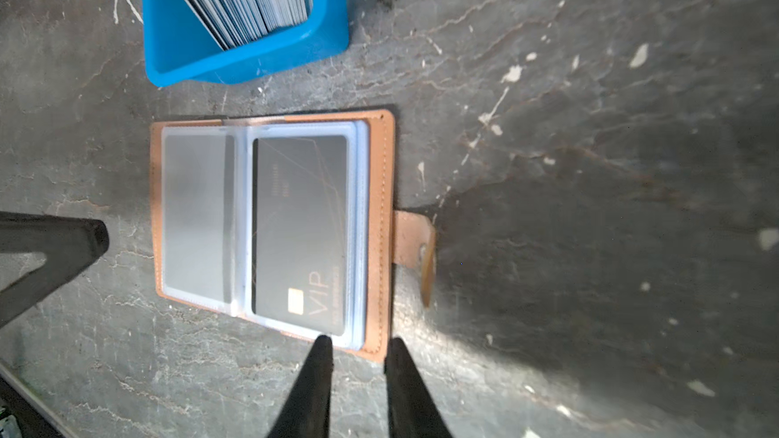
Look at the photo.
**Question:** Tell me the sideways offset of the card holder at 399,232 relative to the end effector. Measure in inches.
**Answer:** 0.7 in to the right.

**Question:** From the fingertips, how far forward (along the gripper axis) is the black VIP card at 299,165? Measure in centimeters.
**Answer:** 7.1 cm.

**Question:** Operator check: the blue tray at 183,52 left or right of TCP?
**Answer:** Left.

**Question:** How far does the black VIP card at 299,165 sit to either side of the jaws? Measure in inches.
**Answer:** 1.1 in to the left.

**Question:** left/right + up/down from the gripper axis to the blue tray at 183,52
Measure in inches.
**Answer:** 3.3 in to the left, 2.9 in up.

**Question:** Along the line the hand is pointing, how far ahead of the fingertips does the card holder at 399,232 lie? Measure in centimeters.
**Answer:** 4.5 cm.

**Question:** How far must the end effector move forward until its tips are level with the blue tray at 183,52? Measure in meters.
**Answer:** 0.097 m.

